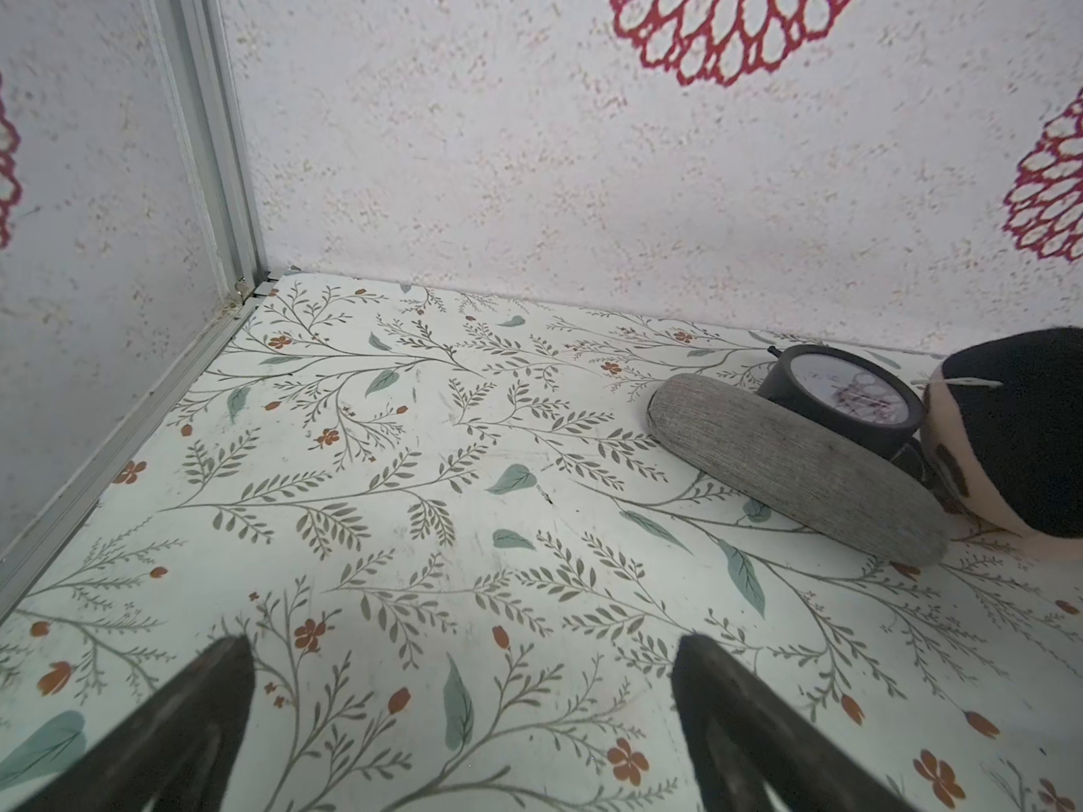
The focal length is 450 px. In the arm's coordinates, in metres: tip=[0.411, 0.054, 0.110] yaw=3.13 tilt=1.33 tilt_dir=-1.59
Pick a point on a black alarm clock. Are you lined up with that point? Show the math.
Black alarm clock: at (834, 387)
Going straight down, the gripper lands at: (457, 790)
Error right in the image ~ 0.250 m
Error up in the image ~ 0.202 m
Image right, in the arm's axes = (cos(yaw), sin(yaw)) = (cos(3.13), sin(3.13)) = (-1.000, 0.012)
Image up, in the arm's axes = (-sin(yaw), cos(yaw)) = (-0.012, -1.000)
Move = error right * image right + error up * image up = 0.250 * (-1.000, 0.012) + 0.202 * (-0.012, -1.000) = (-0.252, -0.199) m
New position = tip + move = (0.411, 0.054) + (-0.252, -0.199) = (0.159, -0.145) m
Length of the move = sqrt((-0.252)**2 + (-0.199)**2) = 0.321 m
Lined up (within 0.02 m)? 0.321 >= 0.02, so no
